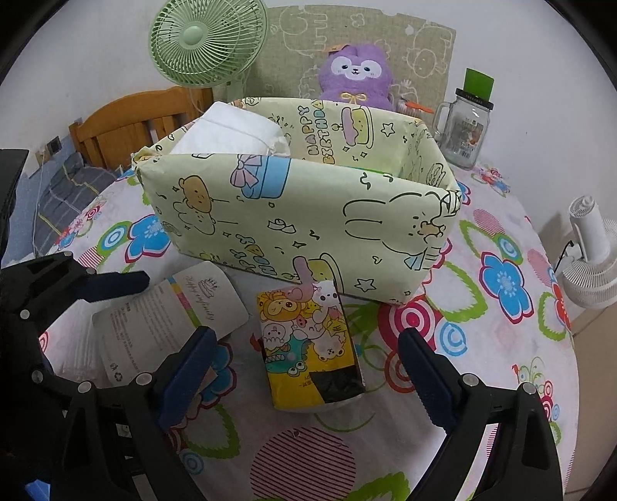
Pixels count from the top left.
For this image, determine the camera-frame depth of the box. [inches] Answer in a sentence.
The box is at a depth of 4.7 inches.
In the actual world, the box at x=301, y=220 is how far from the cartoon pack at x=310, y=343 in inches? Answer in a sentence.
A string stretched from the box to the cartoon pack would measure 2.6 inches.
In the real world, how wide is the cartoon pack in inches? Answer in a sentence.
A grasp on the cartoon pack requires a jaw opening of about 2.0 inches.
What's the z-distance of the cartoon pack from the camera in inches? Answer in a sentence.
In camera coordinates, the cartoon pack has a depth of 4.9 inches.
